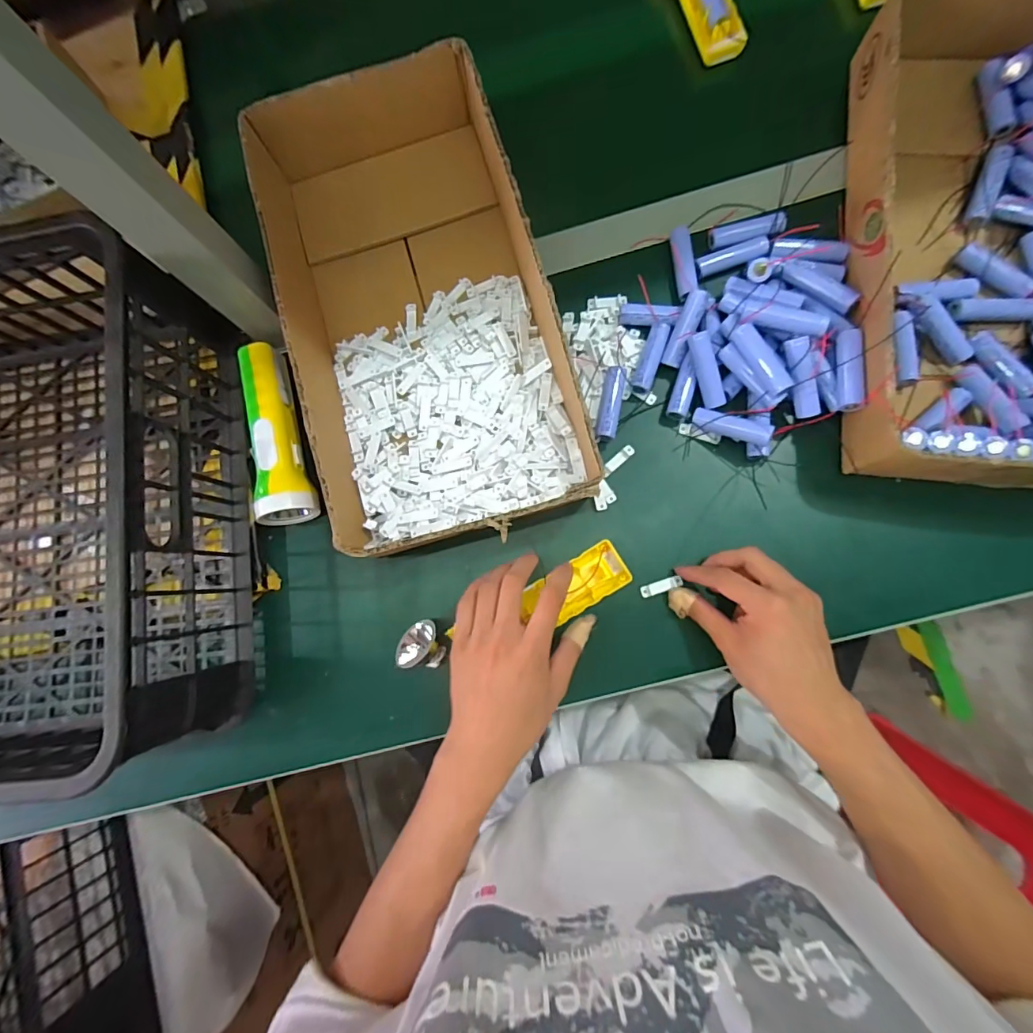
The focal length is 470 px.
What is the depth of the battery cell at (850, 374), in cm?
38.3
